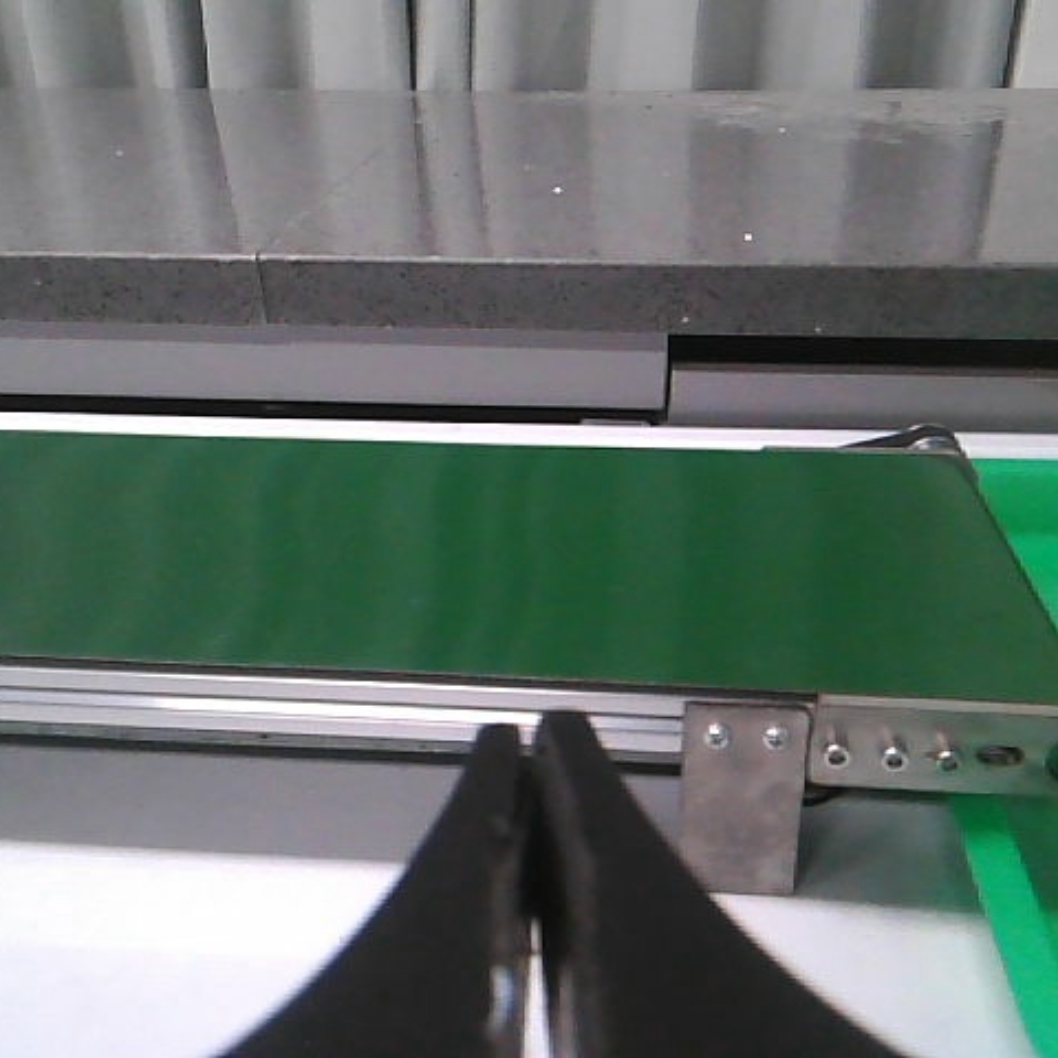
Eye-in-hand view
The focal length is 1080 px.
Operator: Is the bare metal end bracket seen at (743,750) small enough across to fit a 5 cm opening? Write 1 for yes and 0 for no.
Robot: 1
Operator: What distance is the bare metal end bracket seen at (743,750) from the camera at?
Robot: Somewhere near 30 cm.
